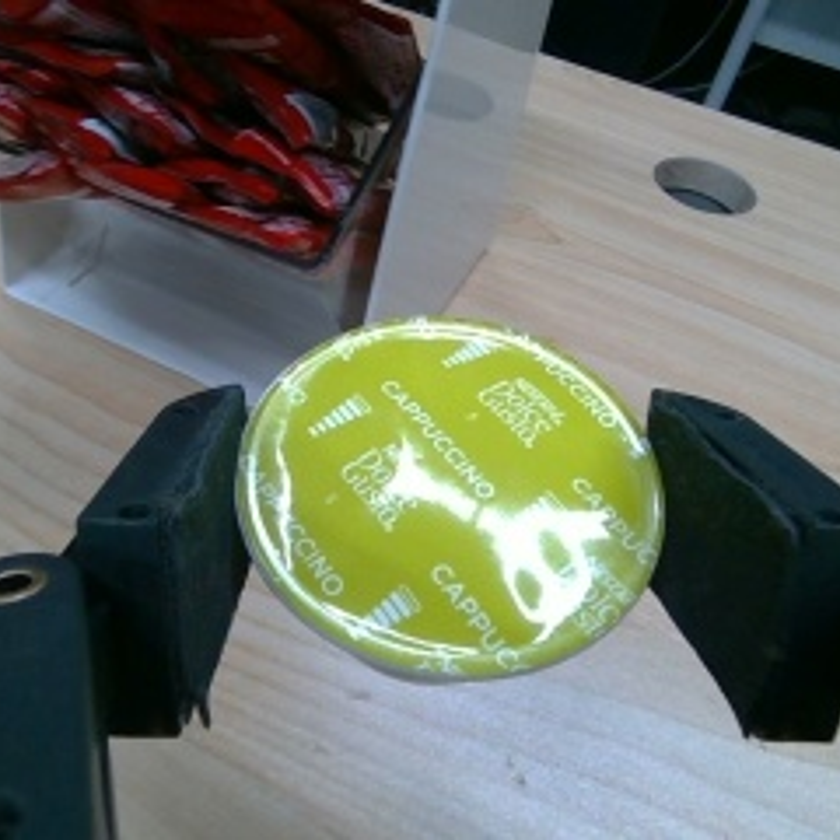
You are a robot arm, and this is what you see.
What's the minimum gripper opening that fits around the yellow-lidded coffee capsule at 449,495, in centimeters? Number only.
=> 4.8
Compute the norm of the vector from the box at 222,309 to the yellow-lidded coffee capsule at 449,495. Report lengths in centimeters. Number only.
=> 20.3
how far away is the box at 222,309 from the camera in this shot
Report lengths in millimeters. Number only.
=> 269
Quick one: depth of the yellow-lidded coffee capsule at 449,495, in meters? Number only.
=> 0.082
